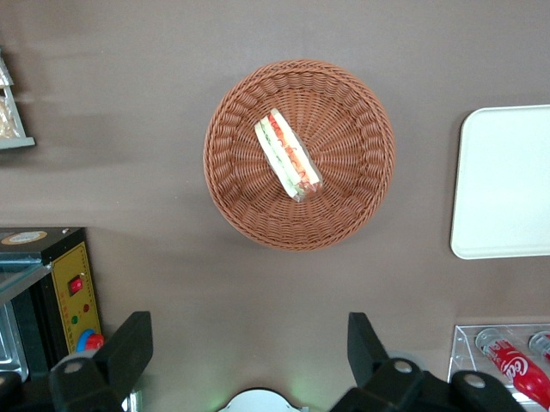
1. Estimate depth: the spot at pixel (213, 217). In cm, please. Digits only.
59.4
2. Depth reading at the spot at pixel (511, 23) (cm)? Digits only.
51.0
3. Distance of the spot at pixel (138, 286) relative to the spot at pixel (436, 269) (cm)? Digits only.
56.4
4. Give the depth of the spot at pixel (526, 388) relative to the camera. In cm, please. Digits only.
53.4
5. Based on this photo, what's the distance between the spot at pixel (528, 323) and the spot at pixel (526, 388) (cm)? Digits only.
16.7
6. I want to know how far the spot at pixel (528, 323) is from the camera. In cm, please. Digits only.
65.4
7. what depth is the spot at pixel (343, 247) at
In cm, please. Digits only.
61.0
